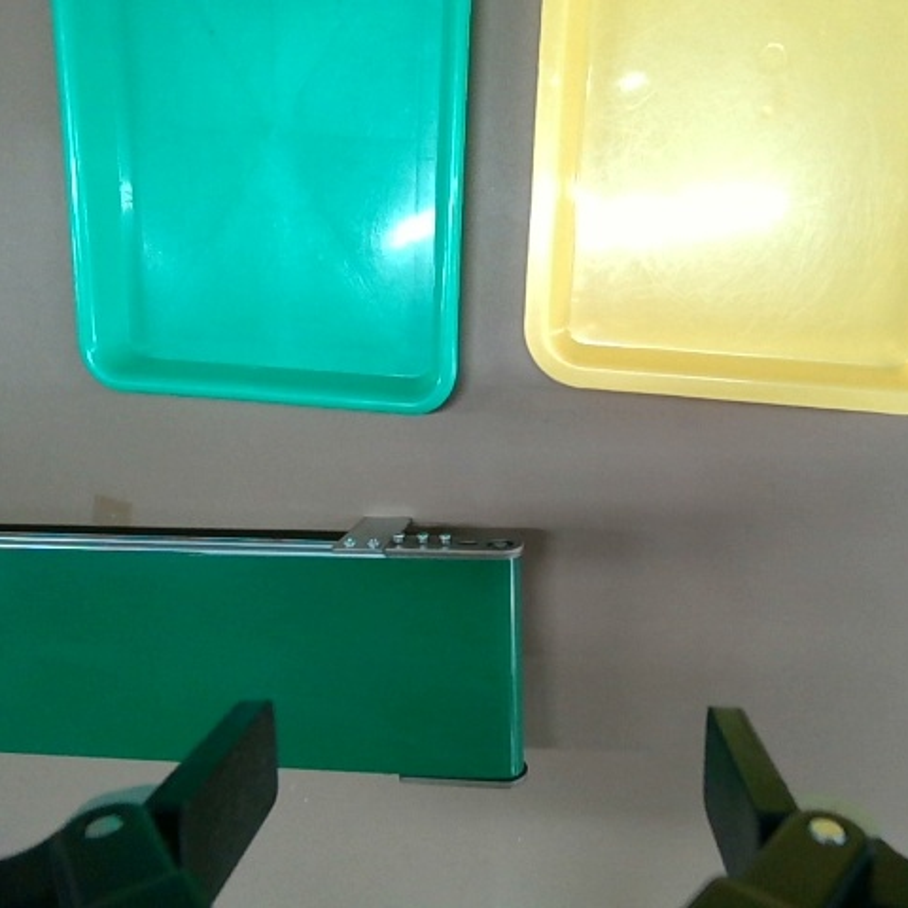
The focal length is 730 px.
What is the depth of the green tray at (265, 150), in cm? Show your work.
True size: about 25.1 cm
Edges: (69, 206), (460, 206)
Size in the image = 460 - 69 = 391 px
Distance = focal length * true size / size in the image = 730 * 25.1 / 391 = 46.9 cm
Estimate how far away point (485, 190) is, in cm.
45.3
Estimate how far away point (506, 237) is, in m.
0.459
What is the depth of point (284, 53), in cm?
44.7
